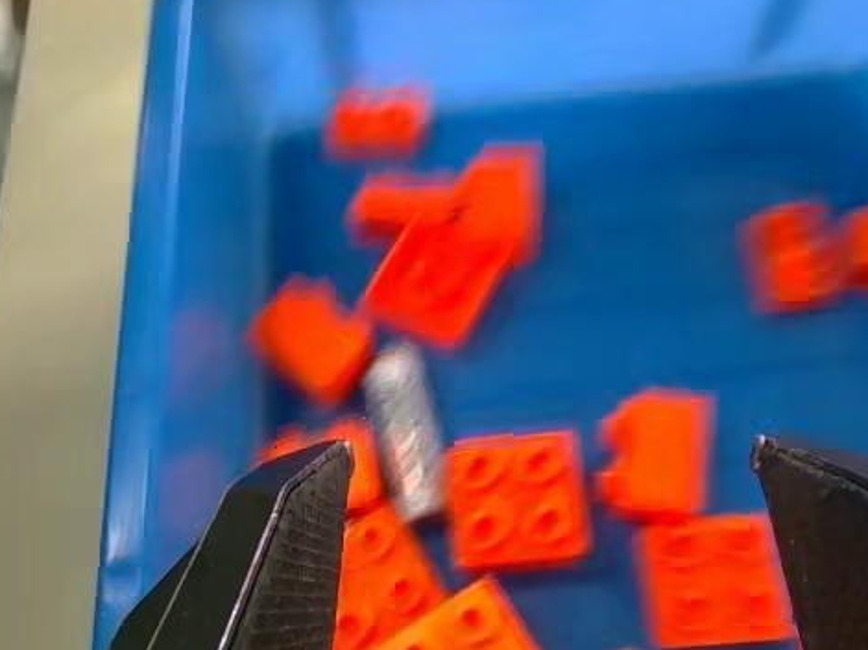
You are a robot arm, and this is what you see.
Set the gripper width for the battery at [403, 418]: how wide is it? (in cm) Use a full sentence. The width of the battery at [403, 418] is 1.6 cm.
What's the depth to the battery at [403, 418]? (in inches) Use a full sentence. In camera coordinates, the battery at [403, 418] has a depth of 7.6 in.
